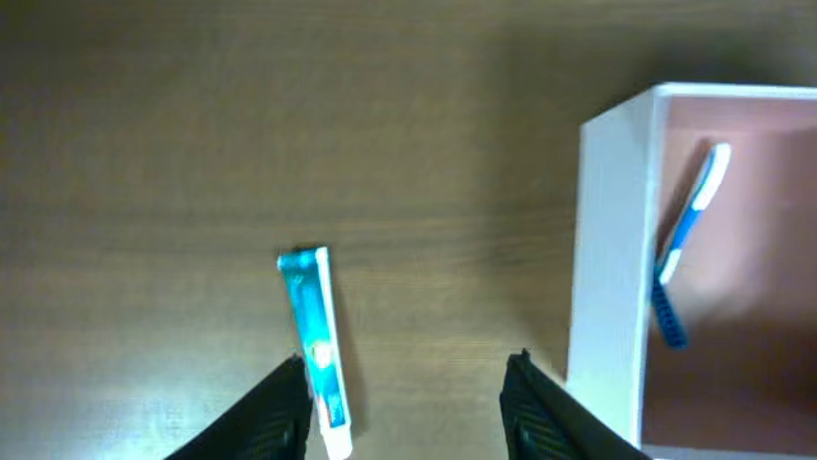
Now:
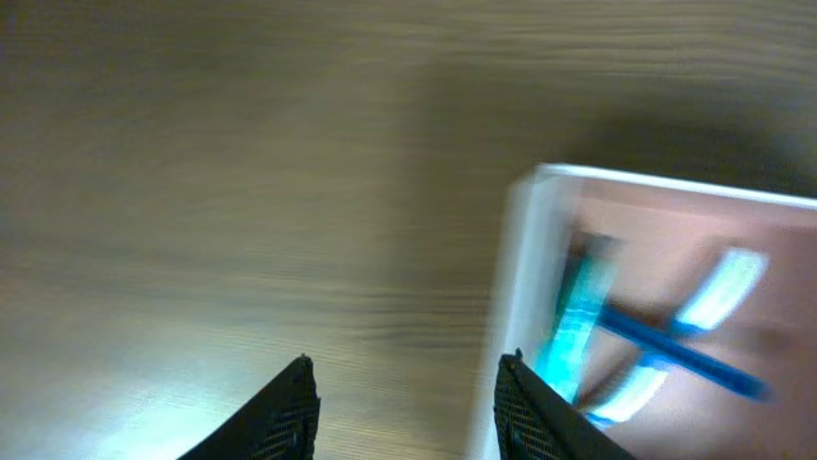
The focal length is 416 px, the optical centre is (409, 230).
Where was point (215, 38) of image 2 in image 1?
[303, 16]
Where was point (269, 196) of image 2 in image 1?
[369, 151]
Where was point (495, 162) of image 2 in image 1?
[562, 105]
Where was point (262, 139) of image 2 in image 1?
[357, 102]
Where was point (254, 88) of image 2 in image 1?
[345, 58]
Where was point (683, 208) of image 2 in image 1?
[711, 128]
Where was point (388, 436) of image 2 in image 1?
[494, 344]
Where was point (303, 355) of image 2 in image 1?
[412, 286]
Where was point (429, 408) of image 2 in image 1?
[526, 315]
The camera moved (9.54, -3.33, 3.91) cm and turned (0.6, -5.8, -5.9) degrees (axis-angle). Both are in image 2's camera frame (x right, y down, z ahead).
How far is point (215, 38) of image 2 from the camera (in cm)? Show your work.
Match in image 1: (303, 16)
Lens distortion: small
Corrected for the turn = (303, 16) rotated by (-0.6, 5.8, 5.9) degrees = (369, 18)
Shift in x = 369 - 215 = 154 px
Pixels from centre = 369 - 409 = -40 px
Depth = (focal length * move right - pixels from centre * move ahead) / shift = (416 * 9.54 - (-40) * 3.91) / 154 = (3968.64 - (-156.4)) / 154 = 4125.04 / 154 = 26.8 cm
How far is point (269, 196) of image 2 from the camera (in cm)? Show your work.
Match in image 1: (369, 151)
Lens distortion: small
Corrected for the turn = (369, 151) rotated by (-0.6, 5.8, 5.9) degrees = (419, 154)
Shift in x = 419 - 269 = 150 px
Pixels from centre = 419 - 409 = 10 px
Depth = (focal length * move right - pixels from centre * move ahead) / shift = (416 * 9.54 - 10 * 3.91) / 150 = (3968.64 - 39.1) / 150 = 3929.54 / 150 = 26.2 cm
